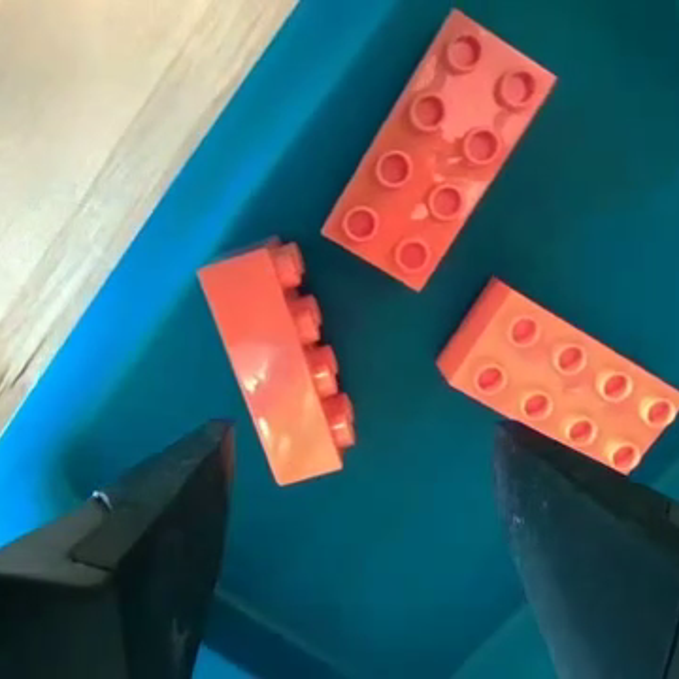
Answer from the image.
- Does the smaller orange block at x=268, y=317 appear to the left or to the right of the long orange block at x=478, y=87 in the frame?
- left
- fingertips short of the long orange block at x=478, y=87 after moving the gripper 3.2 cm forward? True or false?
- true
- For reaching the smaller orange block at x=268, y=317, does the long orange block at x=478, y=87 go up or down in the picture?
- down
